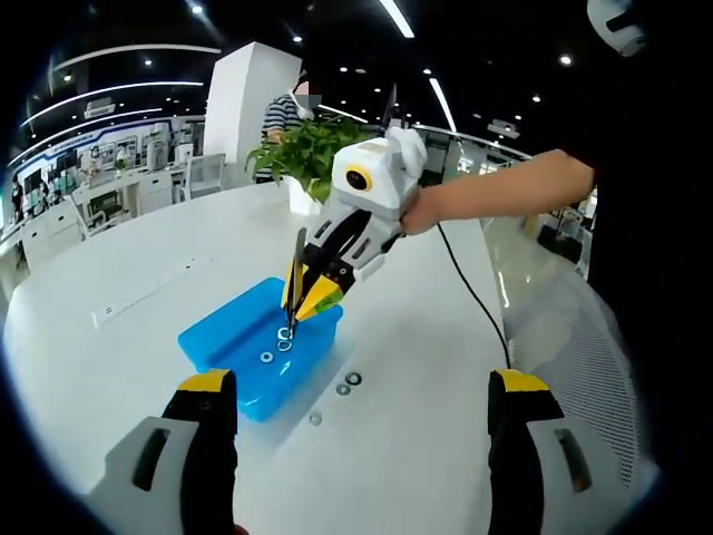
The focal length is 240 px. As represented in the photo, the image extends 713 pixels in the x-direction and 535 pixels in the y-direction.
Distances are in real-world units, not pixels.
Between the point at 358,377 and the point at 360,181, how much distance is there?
0.691 ft

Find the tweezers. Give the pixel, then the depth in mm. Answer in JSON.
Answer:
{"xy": [295, 284], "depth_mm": 207}

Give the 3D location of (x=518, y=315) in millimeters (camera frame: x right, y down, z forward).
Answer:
(299, 92, 366)

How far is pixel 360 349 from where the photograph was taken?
29.2 centimetres

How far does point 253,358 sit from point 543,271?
12.384 ft

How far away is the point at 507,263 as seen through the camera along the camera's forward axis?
2736mm

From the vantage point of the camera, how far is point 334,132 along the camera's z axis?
65.3cm

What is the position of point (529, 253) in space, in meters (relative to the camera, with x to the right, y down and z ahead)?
(2.932, -0.243, 3.310)

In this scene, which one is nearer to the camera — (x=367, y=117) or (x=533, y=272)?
(x=533, y=272)

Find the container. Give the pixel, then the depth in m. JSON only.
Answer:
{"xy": [240, 340], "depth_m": 0.263}

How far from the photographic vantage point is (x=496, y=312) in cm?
40.2

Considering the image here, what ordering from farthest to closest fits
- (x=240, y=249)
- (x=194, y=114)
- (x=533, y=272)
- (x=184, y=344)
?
(x=194, y=114), (x=533, y=272), (x=240, y=249), (x=184, y=344)

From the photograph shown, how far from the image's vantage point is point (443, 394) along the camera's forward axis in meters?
0.24

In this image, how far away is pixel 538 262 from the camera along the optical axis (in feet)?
9.88

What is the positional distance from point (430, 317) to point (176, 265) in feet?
1.66

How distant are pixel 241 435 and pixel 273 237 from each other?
47.8cm

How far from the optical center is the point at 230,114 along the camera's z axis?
2306 mm

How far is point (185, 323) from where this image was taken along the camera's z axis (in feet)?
0.86

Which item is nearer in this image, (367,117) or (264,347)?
(264,347)
